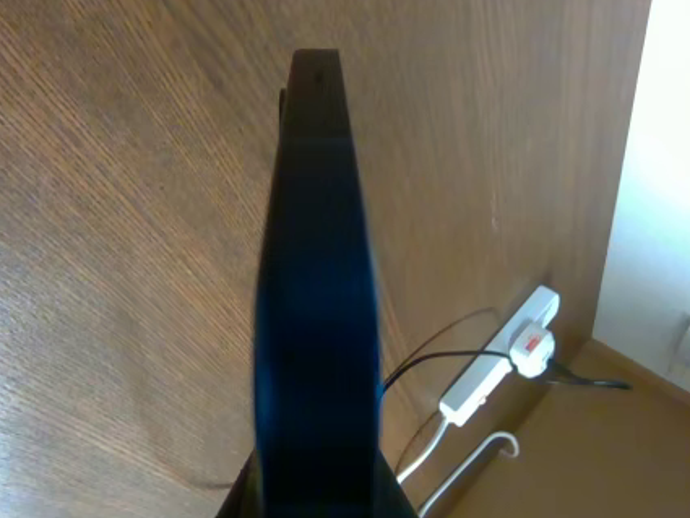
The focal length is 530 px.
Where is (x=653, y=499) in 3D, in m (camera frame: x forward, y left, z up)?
(0.894, -0.516, -0.403)

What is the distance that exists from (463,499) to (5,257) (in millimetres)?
945

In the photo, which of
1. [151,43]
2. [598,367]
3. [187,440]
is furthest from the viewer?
[598,367]

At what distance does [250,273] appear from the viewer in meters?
0.308

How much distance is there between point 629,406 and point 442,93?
2.835 feet

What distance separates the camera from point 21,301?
21.9cm

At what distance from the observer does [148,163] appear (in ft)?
0.758

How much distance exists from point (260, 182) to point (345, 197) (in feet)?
0.721

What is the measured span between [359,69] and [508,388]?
0.663 m

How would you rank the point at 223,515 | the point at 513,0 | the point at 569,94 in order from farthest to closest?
the point at 569,94 → the point at 513,0 → the point at 223,515

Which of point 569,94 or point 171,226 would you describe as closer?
point 171,226

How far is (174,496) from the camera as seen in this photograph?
358 millimetres

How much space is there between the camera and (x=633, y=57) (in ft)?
1.797

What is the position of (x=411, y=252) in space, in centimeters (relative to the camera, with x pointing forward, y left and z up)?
(42.5, -5.3, 0.5)

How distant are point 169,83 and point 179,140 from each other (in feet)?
0.084

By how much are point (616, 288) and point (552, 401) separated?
0.877 feet

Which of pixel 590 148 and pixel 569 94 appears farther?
pixel 590 148

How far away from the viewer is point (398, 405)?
553mm

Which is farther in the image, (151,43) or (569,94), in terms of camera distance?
(569,94)

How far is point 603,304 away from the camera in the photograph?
947 millimetres

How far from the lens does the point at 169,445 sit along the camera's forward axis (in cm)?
33.0

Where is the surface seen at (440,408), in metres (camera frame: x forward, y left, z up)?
(0.639, -0.115, -0.180)

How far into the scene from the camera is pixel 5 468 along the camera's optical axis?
25.2cm
